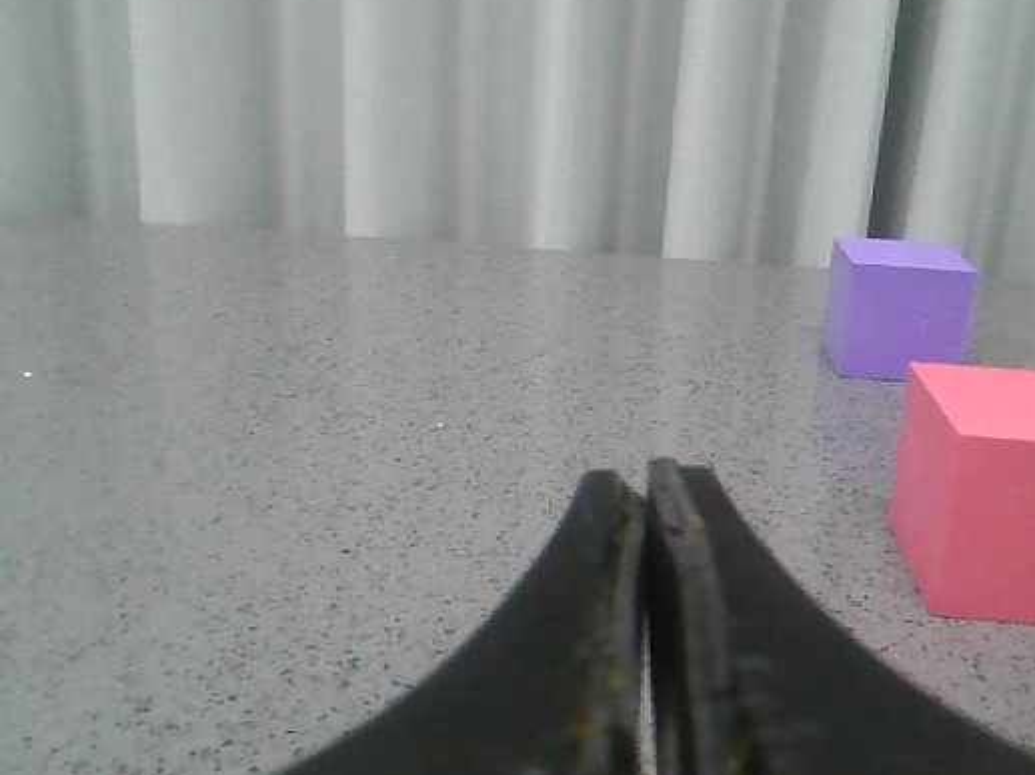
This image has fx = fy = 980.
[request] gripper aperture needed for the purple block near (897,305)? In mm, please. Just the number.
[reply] 76
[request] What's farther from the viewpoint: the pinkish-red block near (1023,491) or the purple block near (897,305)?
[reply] purple block
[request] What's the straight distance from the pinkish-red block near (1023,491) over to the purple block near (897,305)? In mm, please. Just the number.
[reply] 201
